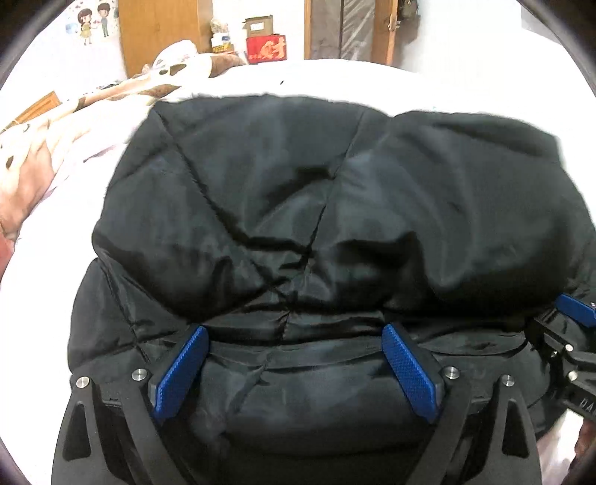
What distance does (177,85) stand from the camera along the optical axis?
0.534 m

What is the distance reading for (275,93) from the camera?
392 millimetres

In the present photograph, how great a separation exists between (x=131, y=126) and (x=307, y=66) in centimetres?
68.2

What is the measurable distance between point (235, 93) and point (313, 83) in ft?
0.679

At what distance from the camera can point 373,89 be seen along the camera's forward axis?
45.0 cm

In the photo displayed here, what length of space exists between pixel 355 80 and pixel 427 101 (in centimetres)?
24.0

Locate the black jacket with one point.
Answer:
(298,209)

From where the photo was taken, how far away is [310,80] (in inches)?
18.83

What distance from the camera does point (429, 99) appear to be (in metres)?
0.418

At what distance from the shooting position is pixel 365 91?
0.428 m

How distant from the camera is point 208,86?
43.7 centimetres

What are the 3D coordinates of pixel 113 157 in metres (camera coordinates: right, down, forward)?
(-0.372, -0.209, 0.321)

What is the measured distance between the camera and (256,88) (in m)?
0.402

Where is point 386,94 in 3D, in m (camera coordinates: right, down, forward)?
(0.228, -0.414, 0.427)
